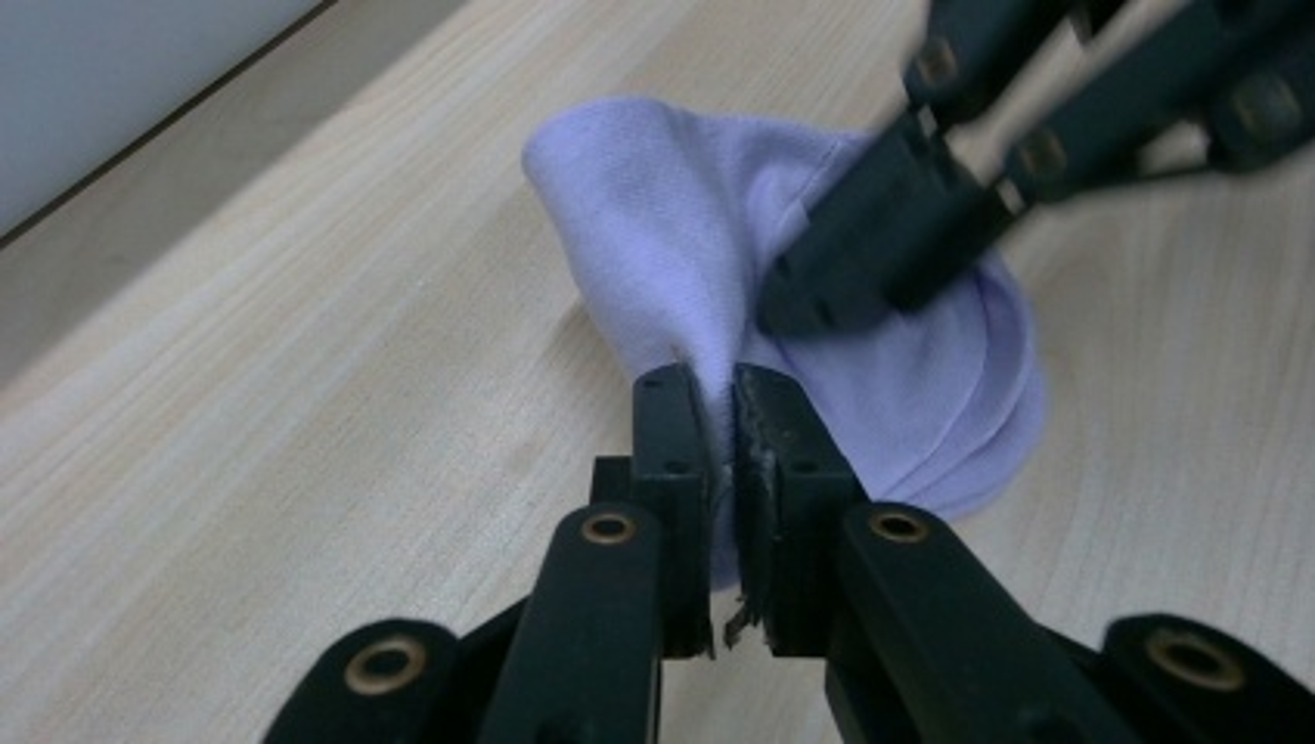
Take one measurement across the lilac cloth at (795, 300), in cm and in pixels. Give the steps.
True size ~ 10.0 cm
Edge pixels: (583, 104), (997, 487)
Apparent size = sqrt((997 - 583)**2 + (487 - 104)**2) = 564 px
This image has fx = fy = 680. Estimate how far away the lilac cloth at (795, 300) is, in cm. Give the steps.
Depth = focal length * true size / apparent size = 680 * 10.0 / 564 = 12.1 cm
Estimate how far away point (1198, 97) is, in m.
0.081
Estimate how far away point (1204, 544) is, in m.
0.134
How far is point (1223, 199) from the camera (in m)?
0.175
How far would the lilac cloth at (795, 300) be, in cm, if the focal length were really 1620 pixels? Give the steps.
Depth = focal length * true size / apparent size = 1620 * 10.0 / 564 = 28.7 cm
